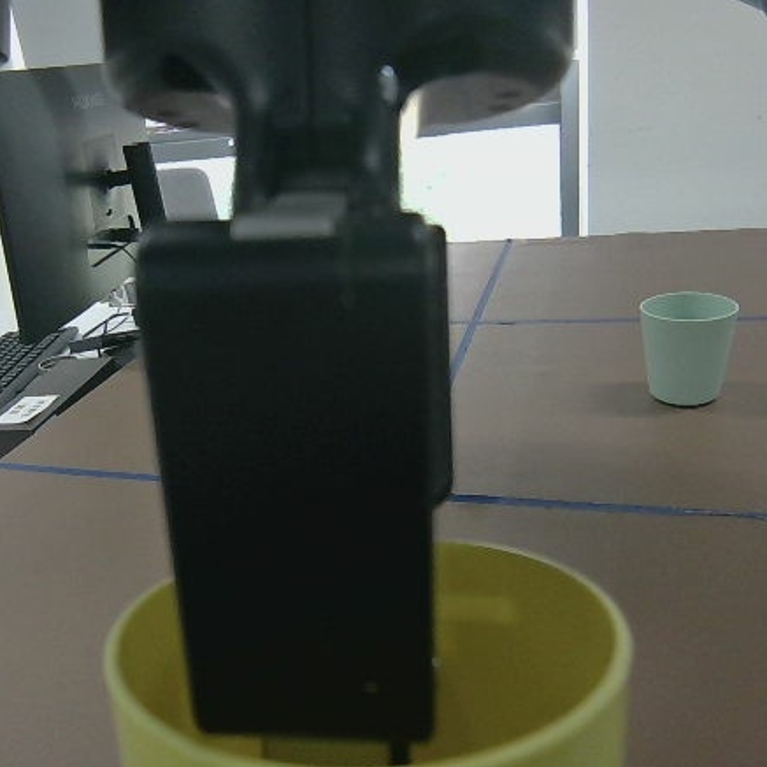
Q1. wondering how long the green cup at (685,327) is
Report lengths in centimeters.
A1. 10.4

